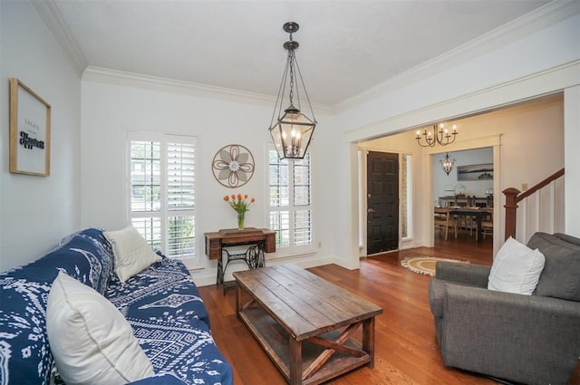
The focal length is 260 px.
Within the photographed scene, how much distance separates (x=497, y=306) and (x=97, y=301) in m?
2.24

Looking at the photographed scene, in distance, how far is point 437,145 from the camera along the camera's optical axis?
5.62 m

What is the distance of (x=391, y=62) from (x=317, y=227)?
8.86ft

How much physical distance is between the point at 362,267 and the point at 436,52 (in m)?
3.24

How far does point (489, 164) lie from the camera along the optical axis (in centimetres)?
812

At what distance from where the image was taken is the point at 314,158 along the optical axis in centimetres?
444

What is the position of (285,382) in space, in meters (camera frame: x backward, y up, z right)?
(-1.79, -1.31, -0.03)

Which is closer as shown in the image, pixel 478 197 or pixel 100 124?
pixel 100 124

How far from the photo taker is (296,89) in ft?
11.9

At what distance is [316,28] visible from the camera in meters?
2.25

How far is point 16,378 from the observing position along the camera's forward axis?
76cm

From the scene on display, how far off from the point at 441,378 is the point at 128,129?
13.0 feet

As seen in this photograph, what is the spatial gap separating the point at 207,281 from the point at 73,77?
2.83m

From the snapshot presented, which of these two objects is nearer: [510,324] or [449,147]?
[510,324]

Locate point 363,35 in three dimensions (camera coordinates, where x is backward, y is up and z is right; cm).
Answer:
(-237, 144, 68)

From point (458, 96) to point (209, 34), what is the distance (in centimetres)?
252

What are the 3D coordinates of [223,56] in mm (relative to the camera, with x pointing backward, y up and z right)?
(-2723, 1430, -701)

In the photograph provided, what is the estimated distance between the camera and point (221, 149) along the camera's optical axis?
3695 mm

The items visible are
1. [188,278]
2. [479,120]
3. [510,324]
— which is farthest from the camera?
[479,120]

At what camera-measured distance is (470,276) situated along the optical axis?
2270mm

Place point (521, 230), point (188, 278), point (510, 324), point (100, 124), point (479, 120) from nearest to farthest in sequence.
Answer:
point (510, 324) → point (188, 278) → point (100, 124) → point (521, 230) → point (479, 120)

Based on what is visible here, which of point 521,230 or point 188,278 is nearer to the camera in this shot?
point 188,278

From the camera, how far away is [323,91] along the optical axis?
3762mm
